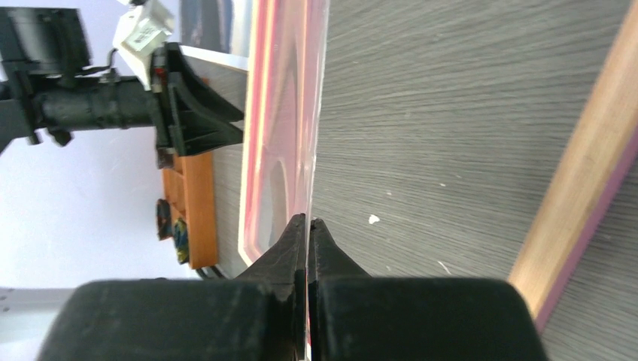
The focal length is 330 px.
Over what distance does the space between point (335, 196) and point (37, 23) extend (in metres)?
0.308

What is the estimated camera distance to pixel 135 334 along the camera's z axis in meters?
0.031

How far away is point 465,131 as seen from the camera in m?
0.179

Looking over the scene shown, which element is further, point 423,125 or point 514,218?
point 423,125

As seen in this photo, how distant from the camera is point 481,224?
0.176 m

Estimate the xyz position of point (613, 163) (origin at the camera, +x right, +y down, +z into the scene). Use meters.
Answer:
(0.119, -0.008, 0.128)

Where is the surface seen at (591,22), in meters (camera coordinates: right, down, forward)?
(0.111, -0.065, 0.129)

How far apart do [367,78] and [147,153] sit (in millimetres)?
672

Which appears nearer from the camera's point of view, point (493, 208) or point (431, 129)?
point (493, 208)

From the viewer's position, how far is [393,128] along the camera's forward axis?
0.222 meters

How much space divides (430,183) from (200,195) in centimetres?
46.7

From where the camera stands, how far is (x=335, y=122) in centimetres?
27.5

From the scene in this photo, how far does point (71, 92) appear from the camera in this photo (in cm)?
32.1

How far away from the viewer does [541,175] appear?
0.491ft

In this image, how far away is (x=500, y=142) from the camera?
16.4 centimetres

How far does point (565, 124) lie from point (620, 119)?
1.8 centimetres

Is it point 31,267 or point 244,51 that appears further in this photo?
point 31,267
